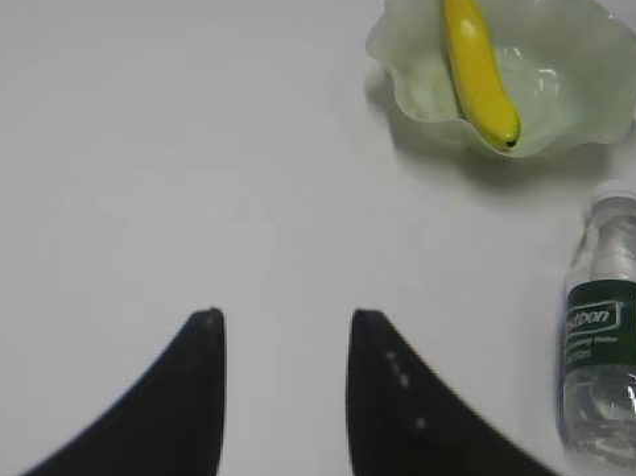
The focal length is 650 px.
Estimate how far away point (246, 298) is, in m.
0.402
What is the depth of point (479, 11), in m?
0.543
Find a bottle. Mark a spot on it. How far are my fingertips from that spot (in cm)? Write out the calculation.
Where the fingertips would meet: at (285, 374), depth ≈ 12.0 cm
Bottle: at (627, 401), depth ≈ 31.2 cm
Ahead = object depth - fingertip depth = 31.2 - 12.0 = 19.2 cm
Right of the fingertips ≈ 16.7 cm
Down from the fingertips ≈ 6.9 cm
Straight-line distance = sqrt(ahead^2 + right^2 + down^2) = sqrt(19.2^2 + 16.7^2 + 6.9^2) = 26.4 cm
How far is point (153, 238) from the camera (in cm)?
43.3
